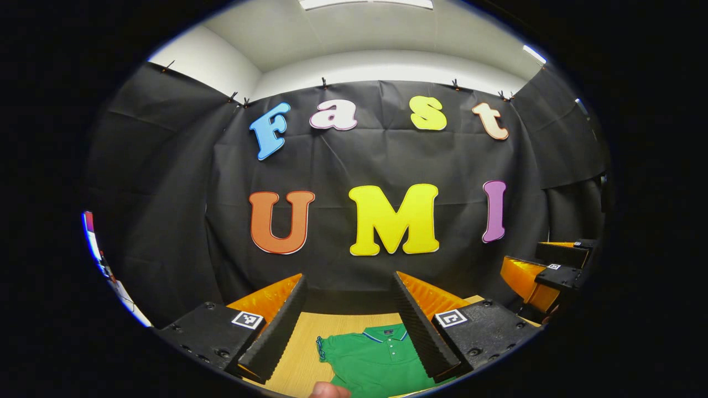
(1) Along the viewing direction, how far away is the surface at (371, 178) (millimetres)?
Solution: around 657 millimetres
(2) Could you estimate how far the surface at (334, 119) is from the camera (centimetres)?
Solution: around 75.2 centimetres
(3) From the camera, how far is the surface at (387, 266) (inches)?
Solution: around 23.3 inches
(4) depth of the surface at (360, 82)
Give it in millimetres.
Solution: around 812 millimetres
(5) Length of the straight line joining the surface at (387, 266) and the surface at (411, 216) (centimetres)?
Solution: around 22.3 centimetres
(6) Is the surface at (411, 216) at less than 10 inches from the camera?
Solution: no
